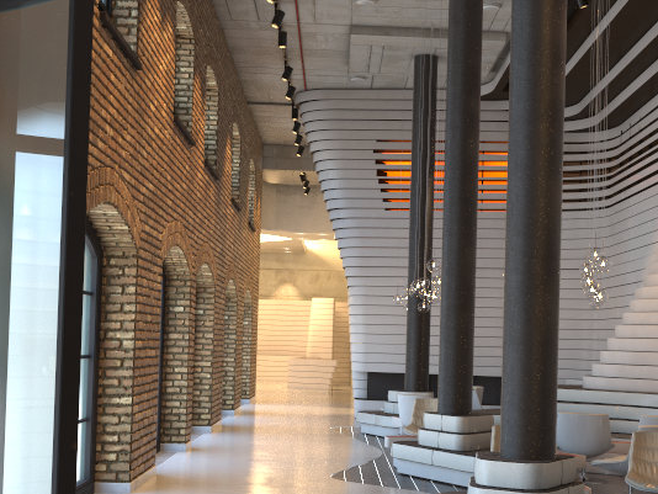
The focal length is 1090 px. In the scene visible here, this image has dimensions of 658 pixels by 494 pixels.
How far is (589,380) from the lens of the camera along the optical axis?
1469cm

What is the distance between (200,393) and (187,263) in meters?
3.66

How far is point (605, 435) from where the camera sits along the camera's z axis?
1150cm

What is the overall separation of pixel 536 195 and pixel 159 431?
7.88 m

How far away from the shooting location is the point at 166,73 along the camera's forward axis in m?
11.7

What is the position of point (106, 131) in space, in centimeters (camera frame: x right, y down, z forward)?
(-174, -90, 873)

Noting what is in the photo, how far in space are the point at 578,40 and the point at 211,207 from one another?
19.3ft

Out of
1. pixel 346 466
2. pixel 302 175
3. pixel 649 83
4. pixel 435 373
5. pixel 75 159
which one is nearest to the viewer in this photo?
pixel 75 159

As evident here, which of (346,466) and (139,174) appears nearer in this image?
(139,174)

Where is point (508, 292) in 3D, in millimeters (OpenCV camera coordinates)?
(1205, 307, 7242)

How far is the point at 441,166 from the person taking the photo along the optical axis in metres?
20.1

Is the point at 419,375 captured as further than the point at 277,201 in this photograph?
No

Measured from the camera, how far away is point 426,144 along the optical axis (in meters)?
17.1

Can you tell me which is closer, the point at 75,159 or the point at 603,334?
the point at 75,159

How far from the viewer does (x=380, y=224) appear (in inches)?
799

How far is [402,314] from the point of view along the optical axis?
20211 millimetres

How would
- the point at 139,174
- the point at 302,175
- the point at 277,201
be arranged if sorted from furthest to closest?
the point at 277,201 → the point at 302,175 → the point at 139,174

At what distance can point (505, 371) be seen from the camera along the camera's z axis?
23.6 feet

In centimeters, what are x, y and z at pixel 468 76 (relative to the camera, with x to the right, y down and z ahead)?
(151, -182, 1174)

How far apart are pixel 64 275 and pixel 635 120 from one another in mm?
16252

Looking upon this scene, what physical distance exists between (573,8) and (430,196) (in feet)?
12.3

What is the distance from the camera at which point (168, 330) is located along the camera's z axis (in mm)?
13905

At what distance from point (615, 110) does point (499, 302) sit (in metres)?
4.08
